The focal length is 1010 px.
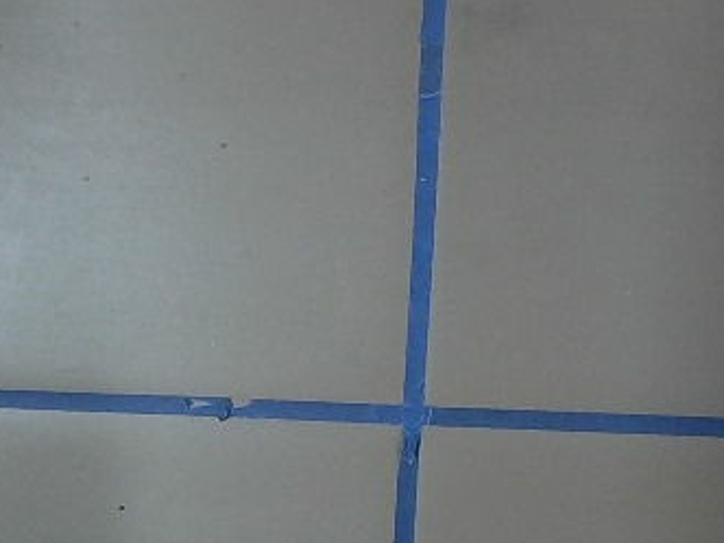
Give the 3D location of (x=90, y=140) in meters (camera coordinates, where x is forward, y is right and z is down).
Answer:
(0.464, -0.126, -0.061)

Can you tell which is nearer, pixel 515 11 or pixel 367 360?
pixel 515 11

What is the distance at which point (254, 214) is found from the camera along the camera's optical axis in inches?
18.62

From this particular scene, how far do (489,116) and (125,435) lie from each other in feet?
0.770

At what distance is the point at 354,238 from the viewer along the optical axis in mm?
476

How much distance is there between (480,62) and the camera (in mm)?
456

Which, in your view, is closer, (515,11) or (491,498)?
(515,11)

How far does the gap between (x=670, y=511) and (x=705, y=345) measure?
0.086 meters

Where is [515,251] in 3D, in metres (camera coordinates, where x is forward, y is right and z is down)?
(0.478, 0.071, -0.009)

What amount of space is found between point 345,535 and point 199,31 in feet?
0.843

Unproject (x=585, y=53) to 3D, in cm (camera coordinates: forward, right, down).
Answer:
(45.5, 9.9, -9.7)

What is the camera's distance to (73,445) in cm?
50.1

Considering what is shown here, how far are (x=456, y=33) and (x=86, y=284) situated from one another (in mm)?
210

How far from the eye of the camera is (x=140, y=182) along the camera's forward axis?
0.469 metres

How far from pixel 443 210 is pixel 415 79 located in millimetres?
62

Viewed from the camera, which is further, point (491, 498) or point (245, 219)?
point (491, 498)

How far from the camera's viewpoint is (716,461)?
503 millimetres

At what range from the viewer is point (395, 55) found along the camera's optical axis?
0.455 metres

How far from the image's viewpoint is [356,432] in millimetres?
500

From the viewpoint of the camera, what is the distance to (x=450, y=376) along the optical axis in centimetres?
49.3

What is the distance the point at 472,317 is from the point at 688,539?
0.157 meters
